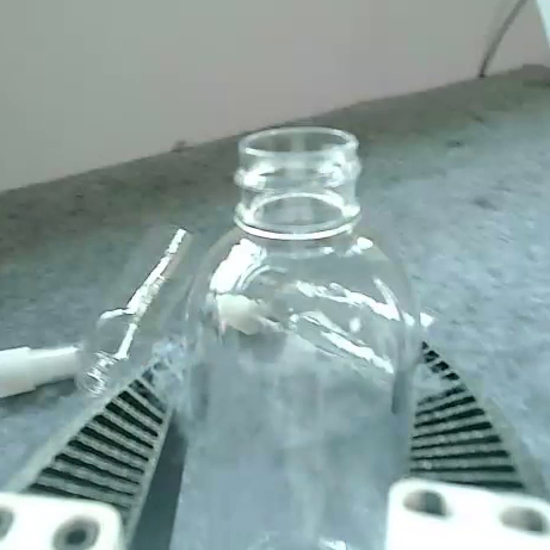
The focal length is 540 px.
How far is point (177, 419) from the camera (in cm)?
10.9
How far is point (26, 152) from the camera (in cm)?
43.1
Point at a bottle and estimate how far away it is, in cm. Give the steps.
Pixel: (296, 412)
Endpoints: (188, 332), (417, 355)
Size in pixels = √((417 - 188)² + (355 - 332)²) = 230 px
True size ≈ 4.6 cm
Distance from the camera = focal length · true size / size in pixels = 540 · 4.6 / 230 = 10.8 cm
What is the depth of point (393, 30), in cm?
54.5
